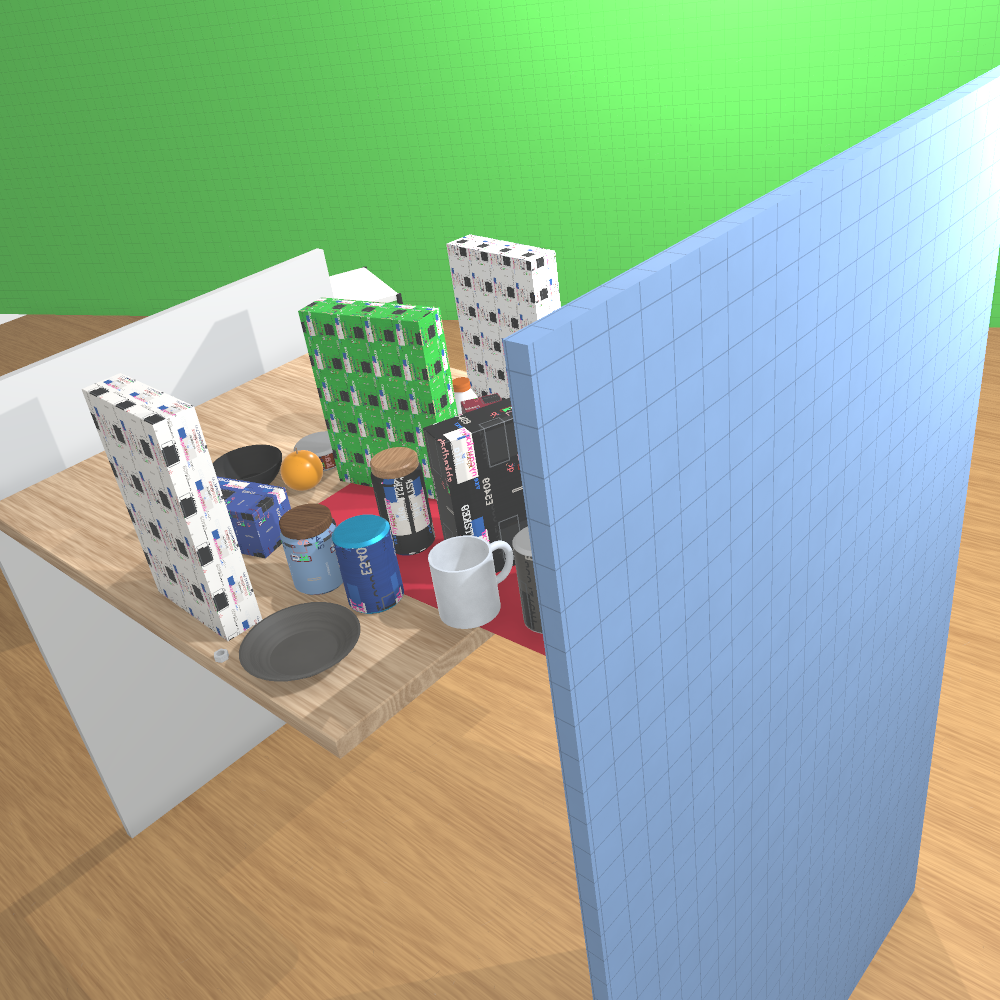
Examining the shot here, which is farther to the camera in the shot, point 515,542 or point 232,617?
point 232,617

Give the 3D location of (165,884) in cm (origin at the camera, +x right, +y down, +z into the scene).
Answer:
(-66.2, 76.1, 198.0)

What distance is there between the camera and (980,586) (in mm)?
2427

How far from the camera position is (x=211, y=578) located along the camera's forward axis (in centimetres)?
123.0

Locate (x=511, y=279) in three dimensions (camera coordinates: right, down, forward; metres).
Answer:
(0.018, -0.340, 1.543)

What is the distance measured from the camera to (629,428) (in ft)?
2.244

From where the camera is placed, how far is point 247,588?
1273 millimetres

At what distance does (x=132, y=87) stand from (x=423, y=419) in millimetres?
3681

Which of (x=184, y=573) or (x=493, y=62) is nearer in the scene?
(x=184, y=573)

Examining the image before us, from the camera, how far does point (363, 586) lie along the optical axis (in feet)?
4.131

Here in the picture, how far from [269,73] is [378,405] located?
3176 mm

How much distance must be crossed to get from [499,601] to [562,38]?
2988mm

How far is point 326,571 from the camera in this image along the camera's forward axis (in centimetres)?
131.8

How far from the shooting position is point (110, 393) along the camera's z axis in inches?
47.54

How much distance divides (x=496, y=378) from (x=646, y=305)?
3.394 ft

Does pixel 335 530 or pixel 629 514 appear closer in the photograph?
pixel 629 514

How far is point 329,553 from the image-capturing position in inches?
51.61
